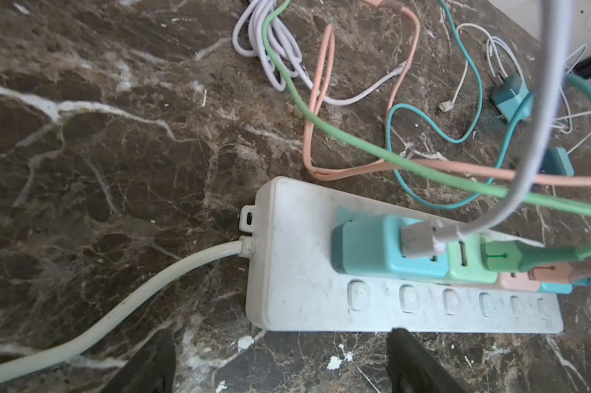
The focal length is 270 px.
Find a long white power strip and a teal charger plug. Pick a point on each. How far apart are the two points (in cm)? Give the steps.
Long white power strip: pixel (300, 296), depth ~ 14.2 cm
Teal charger plug: pixel (366, 239), depth ~ 13.3 cm
Offset across the image ~ 4.2 cm
Depth offset = 14.2 - 13.3 = 0.9 cm
Distance = sqrt(offset across the image**2 + depth offset**2) = sqrt(4.2**2 + 0.9**2) = 4.3 cm
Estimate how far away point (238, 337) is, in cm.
15.6
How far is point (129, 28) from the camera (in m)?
0.173
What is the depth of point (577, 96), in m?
0.528
